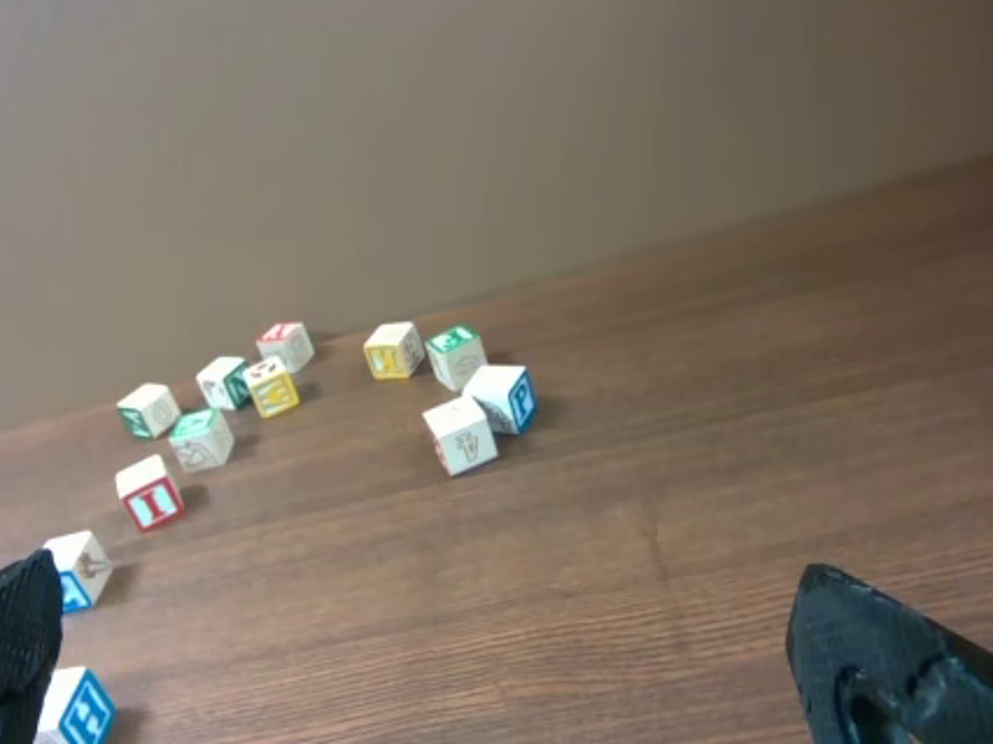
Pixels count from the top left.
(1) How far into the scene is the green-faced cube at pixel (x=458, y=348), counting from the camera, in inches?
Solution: 19.7 inches.
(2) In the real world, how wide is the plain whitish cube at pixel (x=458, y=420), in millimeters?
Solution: 31 millimeters.
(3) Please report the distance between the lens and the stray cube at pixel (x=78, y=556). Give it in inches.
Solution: 16.3 inches.
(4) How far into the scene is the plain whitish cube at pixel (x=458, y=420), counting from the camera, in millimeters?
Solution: 422 millimeters.
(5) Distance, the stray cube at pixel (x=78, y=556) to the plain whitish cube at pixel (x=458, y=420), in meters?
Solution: 0.222 meters.
